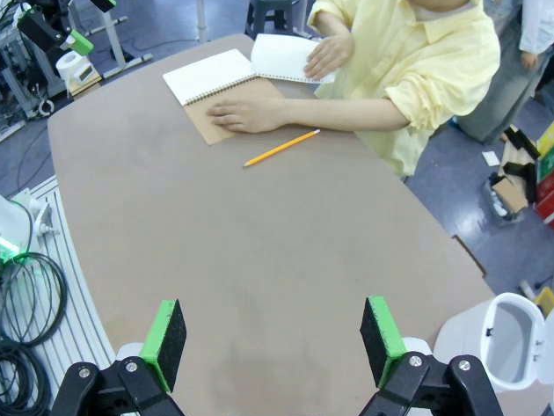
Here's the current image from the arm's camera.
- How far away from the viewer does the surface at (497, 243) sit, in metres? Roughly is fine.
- about 1.57 metres
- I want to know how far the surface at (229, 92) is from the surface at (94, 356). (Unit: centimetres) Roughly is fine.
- about 64 centimetres
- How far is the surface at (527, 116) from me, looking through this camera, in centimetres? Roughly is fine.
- about 228 centimetres
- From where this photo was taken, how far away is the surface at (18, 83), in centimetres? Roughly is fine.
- about 164 centimetres
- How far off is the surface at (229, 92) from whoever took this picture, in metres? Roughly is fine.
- about 0.69 metres
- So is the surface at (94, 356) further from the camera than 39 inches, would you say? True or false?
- false
